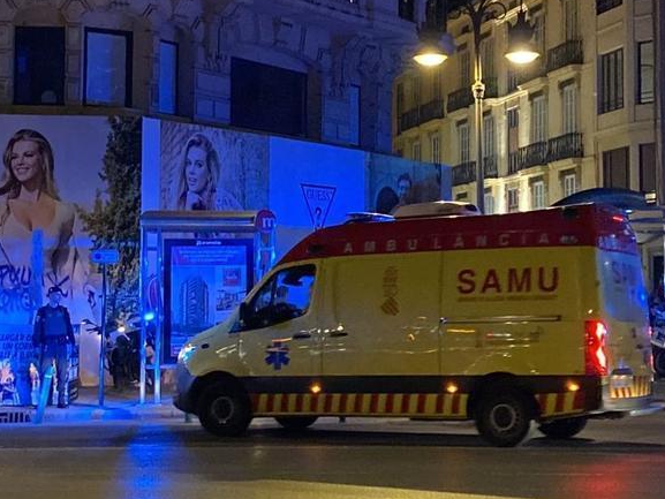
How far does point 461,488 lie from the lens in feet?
32.8

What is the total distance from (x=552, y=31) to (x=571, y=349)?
103 feet

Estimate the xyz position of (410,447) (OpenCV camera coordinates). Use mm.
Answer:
(929, 2349, 13165)

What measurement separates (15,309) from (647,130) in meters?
23.2

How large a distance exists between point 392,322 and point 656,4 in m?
25.4

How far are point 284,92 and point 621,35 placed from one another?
16.7 m

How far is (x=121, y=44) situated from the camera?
22.3 meters

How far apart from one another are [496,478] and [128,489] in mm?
3407

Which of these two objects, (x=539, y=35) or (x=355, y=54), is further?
(x=539, y=35)

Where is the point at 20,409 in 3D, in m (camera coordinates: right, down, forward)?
(-4.86, 2.50, 17.53)

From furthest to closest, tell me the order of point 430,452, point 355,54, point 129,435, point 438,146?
point 438,146, point 355,54, point 129,435, point 430,452

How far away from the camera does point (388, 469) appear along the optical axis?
36.9ft

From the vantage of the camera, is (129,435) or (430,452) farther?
(129,435)

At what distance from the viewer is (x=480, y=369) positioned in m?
13.0

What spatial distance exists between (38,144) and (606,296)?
1202 centimetres

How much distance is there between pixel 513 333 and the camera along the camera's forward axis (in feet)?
42.1

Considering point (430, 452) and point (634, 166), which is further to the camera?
point (634, 166)

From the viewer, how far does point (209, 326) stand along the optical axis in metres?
19.1

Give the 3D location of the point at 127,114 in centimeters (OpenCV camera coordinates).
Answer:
(-384, -253, 2102)

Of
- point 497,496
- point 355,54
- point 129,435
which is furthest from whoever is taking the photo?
point 355,54

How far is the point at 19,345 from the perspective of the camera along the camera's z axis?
1818cm

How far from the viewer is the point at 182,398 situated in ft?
48.8

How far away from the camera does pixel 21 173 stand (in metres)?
20.8
